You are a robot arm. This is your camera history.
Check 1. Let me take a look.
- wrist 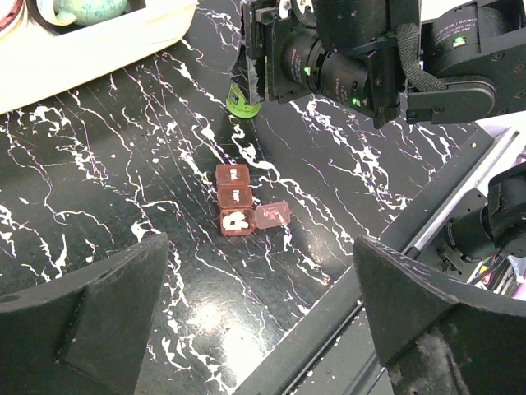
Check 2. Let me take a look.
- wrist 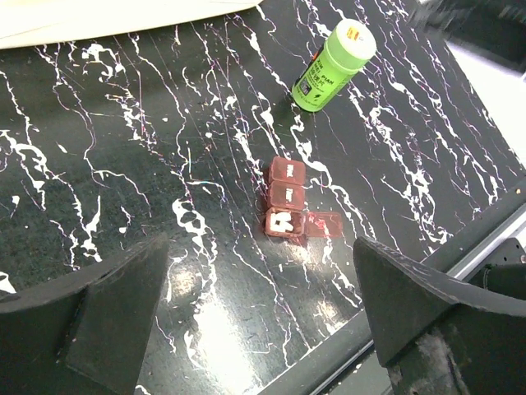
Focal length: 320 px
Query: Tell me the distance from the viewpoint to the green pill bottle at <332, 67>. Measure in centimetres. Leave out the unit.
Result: 34.2
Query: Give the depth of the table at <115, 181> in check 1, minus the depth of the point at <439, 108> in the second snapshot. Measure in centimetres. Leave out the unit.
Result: -15.0
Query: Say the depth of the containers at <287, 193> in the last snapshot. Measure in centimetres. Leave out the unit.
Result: 34.4
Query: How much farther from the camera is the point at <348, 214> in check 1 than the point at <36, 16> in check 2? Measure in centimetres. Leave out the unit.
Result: 16.0
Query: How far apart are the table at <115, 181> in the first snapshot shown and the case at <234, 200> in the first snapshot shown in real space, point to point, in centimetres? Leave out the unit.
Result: 13.9
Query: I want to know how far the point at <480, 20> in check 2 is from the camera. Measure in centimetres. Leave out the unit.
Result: 17.8
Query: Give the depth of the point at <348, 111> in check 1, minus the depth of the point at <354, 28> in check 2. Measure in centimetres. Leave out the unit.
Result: 18.3
